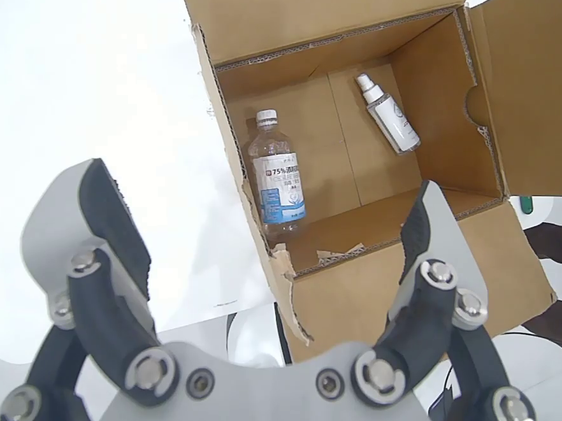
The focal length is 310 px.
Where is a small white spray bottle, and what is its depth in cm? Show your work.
Position in the image: (389, 116)
Opposite edges: (360, 74), (411, 151)
Apparent size = √((411 - 360)² + (151 - 74)²) = 92 px
True size ≈ 14.1 cm
Distance from the camera = focal length · true size / apparent size = 310 · 14.1 / 92 = 47.5 cm
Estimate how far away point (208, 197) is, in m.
0.465
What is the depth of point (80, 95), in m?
0.434
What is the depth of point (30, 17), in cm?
41.9
